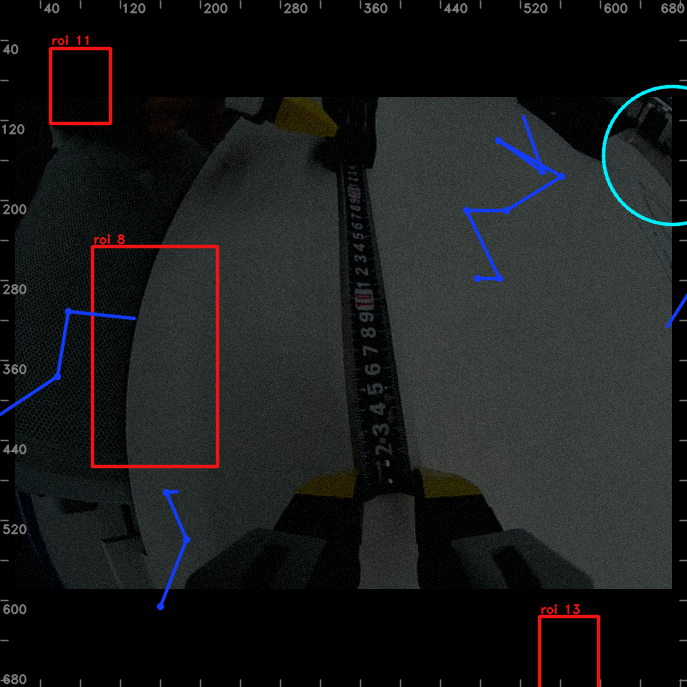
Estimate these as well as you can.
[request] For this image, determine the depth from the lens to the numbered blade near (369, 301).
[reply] ~0.141 metres
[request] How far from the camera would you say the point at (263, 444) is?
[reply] ~0.137 metres
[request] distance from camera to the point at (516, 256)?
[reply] ~0.154 metres
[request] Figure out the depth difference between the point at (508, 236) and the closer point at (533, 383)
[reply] ~0.036 metres
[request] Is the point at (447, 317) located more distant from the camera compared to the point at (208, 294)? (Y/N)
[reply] N
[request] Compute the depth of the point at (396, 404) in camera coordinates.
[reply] ~0.121 metres
